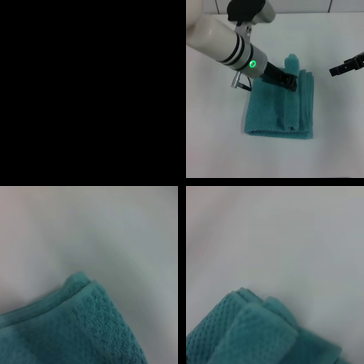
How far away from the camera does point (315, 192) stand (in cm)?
38.7

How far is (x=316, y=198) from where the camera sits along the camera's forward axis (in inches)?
15.11

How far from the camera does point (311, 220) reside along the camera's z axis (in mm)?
374

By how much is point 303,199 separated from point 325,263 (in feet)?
0.285

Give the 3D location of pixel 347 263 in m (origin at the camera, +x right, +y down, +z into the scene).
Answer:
(0.075, -0.012, 0.348)

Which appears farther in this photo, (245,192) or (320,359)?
(245,192)

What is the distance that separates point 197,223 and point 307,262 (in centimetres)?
15.1

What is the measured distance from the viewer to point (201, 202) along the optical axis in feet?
1.359

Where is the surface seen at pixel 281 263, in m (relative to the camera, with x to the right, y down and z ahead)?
(0.007, -0.013, 0.361)

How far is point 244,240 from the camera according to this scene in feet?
1.250

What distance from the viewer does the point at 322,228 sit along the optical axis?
368 millimetres

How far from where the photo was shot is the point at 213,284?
14.43 inches

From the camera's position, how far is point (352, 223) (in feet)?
1.192

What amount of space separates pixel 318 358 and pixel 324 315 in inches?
2.17

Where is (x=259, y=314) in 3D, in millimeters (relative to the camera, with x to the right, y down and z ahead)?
(-14, 38, 302)

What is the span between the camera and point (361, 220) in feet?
1.190

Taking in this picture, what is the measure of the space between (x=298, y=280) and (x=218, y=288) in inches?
3.57

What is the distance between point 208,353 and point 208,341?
1.2 cm
